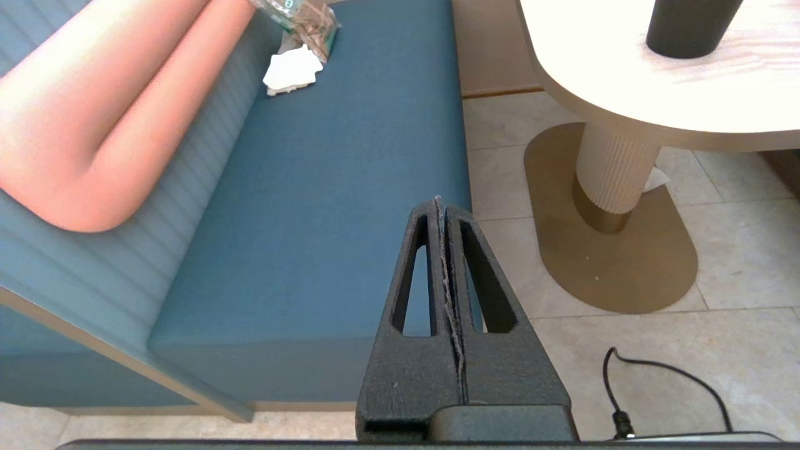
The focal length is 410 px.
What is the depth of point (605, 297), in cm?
101.7
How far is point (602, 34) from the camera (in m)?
0.456
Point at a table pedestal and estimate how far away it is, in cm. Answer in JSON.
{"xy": [617, 252], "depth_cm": 108.7}
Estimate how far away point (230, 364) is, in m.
0.739
